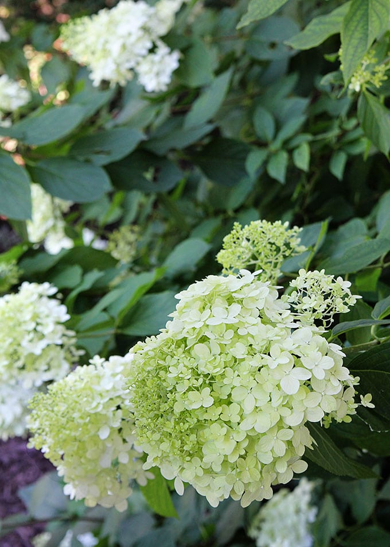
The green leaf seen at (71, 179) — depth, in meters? about 0.901 meters
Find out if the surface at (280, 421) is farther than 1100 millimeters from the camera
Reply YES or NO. NO
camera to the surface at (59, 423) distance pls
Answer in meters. about 0.594 meters
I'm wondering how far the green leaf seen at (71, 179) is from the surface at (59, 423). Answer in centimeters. about 36.7 centimeters
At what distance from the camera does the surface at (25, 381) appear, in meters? about 0.702 meters
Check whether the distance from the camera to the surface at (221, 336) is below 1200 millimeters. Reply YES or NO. YES
